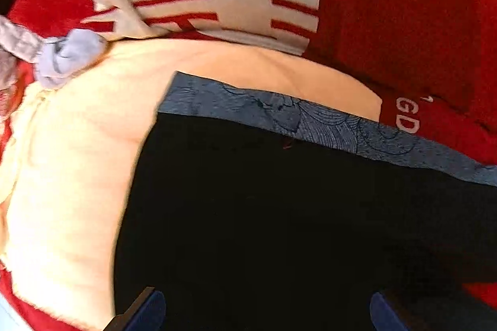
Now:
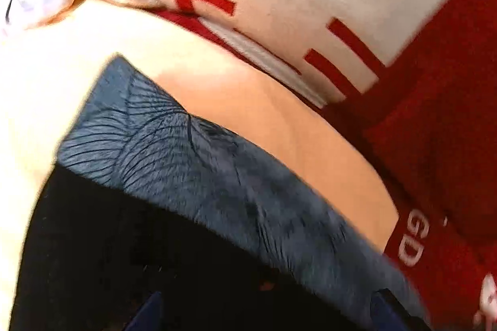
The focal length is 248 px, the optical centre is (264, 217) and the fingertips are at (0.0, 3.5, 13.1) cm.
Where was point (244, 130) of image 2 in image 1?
[265, 86]
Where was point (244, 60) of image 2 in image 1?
[238, 44]
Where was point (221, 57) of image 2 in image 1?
[224, 47]
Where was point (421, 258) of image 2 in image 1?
[420, 127]
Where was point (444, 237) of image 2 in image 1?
[433, 109]
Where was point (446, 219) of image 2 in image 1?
[430, 97]
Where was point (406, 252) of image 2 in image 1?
[404, 126]
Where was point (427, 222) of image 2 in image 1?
[415, 103]
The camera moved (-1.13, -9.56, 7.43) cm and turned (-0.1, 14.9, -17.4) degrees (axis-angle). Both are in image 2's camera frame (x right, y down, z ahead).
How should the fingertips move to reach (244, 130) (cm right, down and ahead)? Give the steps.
Same point in image 1: (265, 86)
Lens distortion: too large to triangulate
Depth ≈ 15.6 cm
Right of the camera ≈ -1.3 cm
Down from the camera ≈ -5.7 cm
Offset = (right, down, depth) - fingertips = (-1.3, -5.7, 15.6) - (0.0, 3.5, 13.1) = (-1.3, -9.2, 2.5) cm
Between the fingers? no
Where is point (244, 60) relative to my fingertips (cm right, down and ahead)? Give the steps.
Same point in image 1: (238, 44)
Lens distortion: too large to triangulate
Depth ≈ 16.1 cm
Right of the camera ≈ -1.6 cm
Down from the camera ≈ -11.9 cm
Offset = (right, down, depth) - fingertips = (-1.6, -11.9, 16.1) - (0.0, 3.5, 13.1) = (-1.6, -15.4, 3.0) cm
Between the fingers? no
